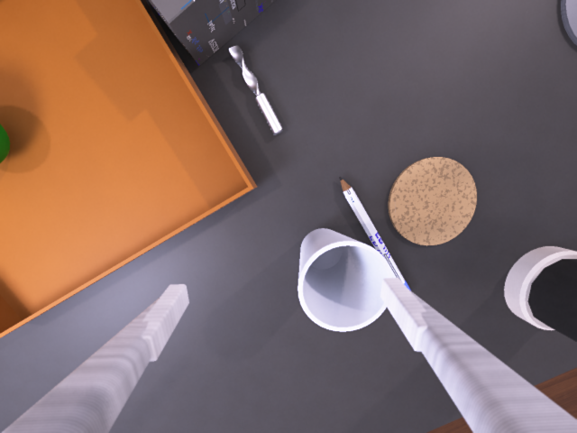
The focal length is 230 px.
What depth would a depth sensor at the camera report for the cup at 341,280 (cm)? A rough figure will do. Depth: 22 cm.
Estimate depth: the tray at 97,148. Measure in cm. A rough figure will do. The depth is 22 cm.
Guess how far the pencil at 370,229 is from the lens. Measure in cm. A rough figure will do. Around 23 cm.
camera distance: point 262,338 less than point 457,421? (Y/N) Y
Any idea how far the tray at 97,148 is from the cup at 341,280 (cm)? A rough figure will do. Around 26 cm.
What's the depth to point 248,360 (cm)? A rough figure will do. Point 248,360 sits about 26 cm away.
